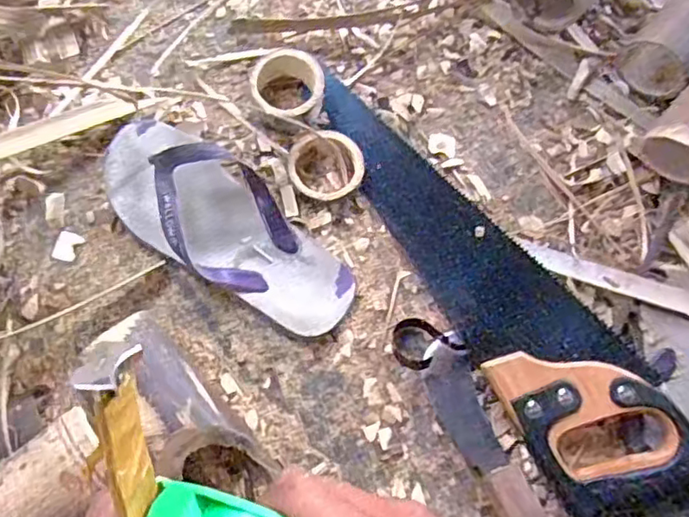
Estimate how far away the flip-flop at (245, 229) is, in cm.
53.2
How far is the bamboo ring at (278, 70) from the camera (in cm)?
58.6
